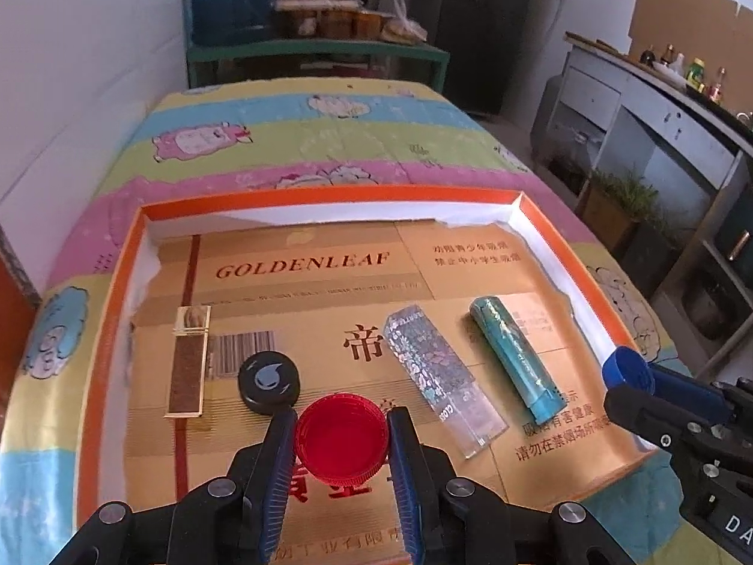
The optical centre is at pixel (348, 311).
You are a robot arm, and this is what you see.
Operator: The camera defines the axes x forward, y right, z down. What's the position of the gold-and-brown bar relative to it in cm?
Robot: [16.3, -7.3, 1.8]
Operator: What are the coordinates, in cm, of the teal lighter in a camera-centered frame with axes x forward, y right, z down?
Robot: [19.0, 9.6, 2.1]
